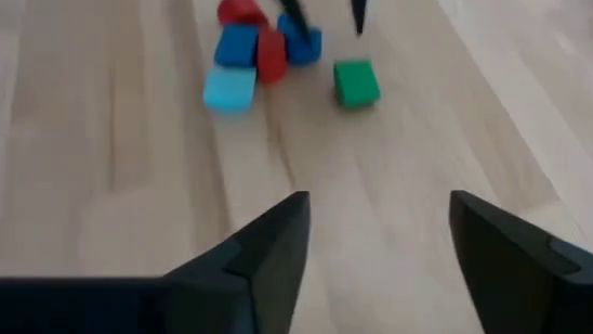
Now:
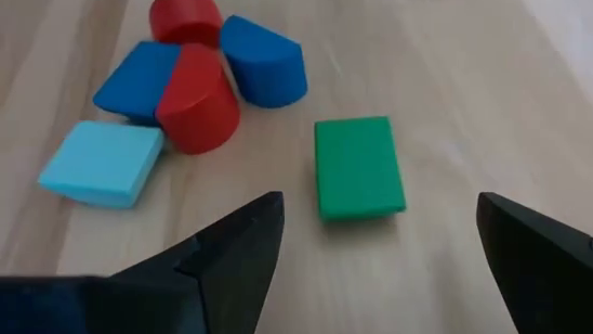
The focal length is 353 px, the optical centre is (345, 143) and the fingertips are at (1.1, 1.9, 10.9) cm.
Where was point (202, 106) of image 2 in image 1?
[277, 58]
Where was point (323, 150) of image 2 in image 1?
[341, 75]
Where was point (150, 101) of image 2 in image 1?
[246, 56]
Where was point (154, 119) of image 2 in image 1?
[251, 65]
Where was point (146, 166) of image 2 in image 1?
[253, 89]
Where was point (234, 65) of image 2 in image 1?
[284, 36]
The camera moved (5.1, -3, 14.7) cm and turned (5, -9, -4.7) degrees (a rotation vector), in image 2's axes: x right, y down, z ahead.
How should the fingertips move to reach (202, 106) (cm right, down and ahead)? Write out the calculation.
Match in image 1: (277, 58)
Lens distortion: small
Corrected for the turn = (277, 58) rotated by (-5, 9, 4.7) degrees = (340, 88)
Shift in x = 340 - 202 = 138 px
Pixels from centre = 340 - 345 = -5 px
Depth = (focal length * move right - pixels from centre * move ahead) / shift = (353 * 5.1 - (-5) * 14.7) / 138 = (1800.3 - (-73.5)) / 138 = 1873.8 / 138 = 13.6 cm
Right of the camera = (x - centre x) * depth / focal length = (202 - 345) * 13.6 / 353 = -5.5 cm
Down from the camera = (y - centre y) * depth / focal length = (106 - 143) * 13.6 / 353 = -1.4 cm
From the fingertips = (right, down, depth) - fingertips = (-5.5, -1.4, 13.6) - (1.1, 1.9, 10.9) = (-6.6, -3.3, 2.7) cm
Would closing now pinch that exact spot? no
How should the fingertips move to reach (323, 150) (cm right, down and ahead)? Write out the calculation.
Match in image 1: (341, 75)
Lens distortion: small
Corrected for the turn = (341, 75) rotated by (-5, 9, 4.7) degrees = (401, 108)
Shift in x = 401 - 323 = 78 px
Pixels from centre = 401 - 345 = 56 px
Depth = (focal length * move right - pixels from centre * move ahead) / shift = (353 * 5.1 - 56 * 14.7) / 78 = (1800.3 - 823.2) / 78 = 977.1 / 78 = 12.5 cm
Right of the camera = (x - centre x) * depth / focal length = (323 - 345) * 12.5 / 353 = -0.8 cm
Down from the camera = (y - centre y) * depth / focal length = (150 - 143) * 12.5 / 353 = 0.2 cm
From the fingertips = (right, down, depth) - fingertips = (-0.8, 0.2, 12.5) - (1.1, 1.9, 10.9) = (-1.9, -1.7, 1.6) cm
Would closing now pinch that exact spot? no
